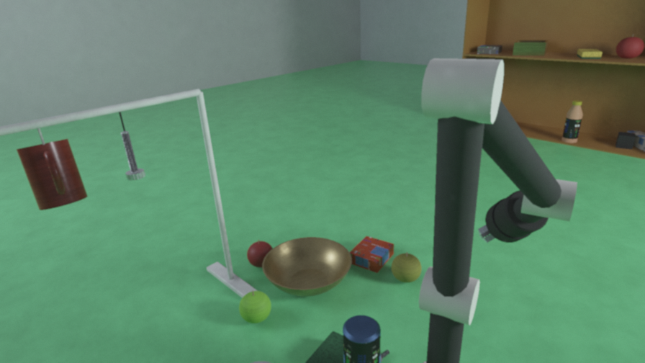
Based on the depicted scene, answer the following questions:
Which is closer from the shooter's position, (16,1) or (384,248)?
(384,248)

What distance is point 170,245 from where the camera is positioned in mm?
1032

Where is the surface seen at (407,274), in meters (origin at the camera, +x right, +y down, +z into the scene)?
(0.173, 0.189, 0.822)

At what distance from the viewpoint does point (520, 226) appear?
658 mm

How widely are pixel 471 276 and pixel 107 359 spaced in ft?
2.369

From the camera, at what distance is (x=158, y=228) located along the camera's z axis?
111.7cm

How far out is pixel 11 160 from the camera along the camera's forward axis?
1718 millimetres

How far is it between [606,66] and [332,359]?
1584mm

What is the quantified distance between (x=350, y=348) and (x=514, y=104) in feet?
5.412

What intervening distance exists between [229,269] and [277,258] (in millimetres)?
106

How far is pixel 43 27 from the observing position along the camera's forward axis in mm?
2286

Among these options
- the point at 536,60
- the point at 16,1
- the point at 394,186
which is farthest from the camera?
the point at 16,1

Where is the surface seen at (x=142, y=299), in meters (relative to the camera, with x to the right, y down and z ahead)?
(-0.378, 0.248, 0.845)

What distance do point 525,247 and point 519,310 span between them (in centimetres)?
23.4

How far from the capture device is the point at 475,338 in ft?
2.309

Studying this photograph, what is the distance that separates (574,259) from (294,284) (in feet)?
2.052

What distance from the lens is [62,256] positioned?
1.010 meters

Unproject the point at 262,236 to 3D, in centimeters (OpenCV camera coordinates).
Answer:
(-15.7, 14.4, 105.2)

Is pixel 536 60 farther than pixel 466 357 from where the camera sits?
Yes

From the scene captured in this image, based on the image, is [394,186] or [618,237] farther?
[394,186]

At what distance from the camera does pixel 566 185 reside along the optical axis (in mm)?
573

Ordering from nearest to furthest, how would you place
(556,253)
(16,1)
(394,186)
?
(556,253)
(394,186)
(16,1)

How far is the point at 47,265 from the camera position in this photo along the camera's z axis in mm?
978
